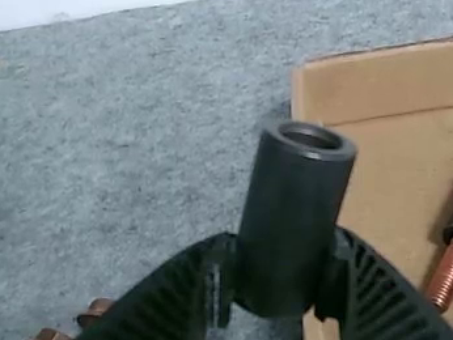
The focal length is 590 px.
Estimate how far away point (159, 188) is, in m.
0.304
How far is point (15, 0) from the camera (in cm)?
46.1
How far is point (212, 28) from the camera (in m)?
0.425
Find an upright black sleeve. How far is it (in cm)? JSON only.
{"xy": [291, 207], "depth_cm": 11.3}
